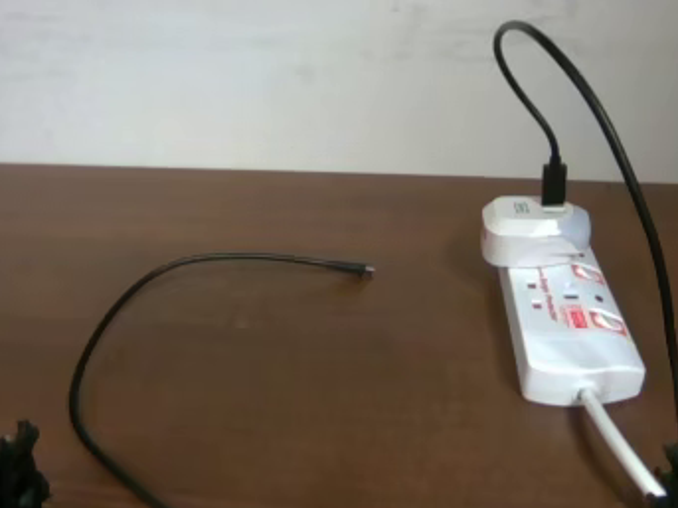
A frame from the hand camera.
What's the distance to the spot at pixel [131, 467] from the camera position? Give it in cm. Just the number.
31.5
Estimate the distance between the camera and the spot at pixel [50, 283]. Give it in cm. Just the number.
46.0
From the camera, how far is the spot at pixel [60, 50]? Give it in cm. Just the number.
59.4
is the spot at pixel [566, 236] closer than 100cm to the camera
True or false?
true
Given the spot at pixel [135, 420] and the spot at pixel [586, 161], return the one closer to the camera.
spot at pixel [135, 420]
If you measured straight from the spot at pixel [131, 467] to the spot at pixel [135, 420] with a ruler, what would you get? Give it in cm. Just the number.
3.3
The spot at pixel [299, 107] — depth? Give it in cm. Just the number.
60.0
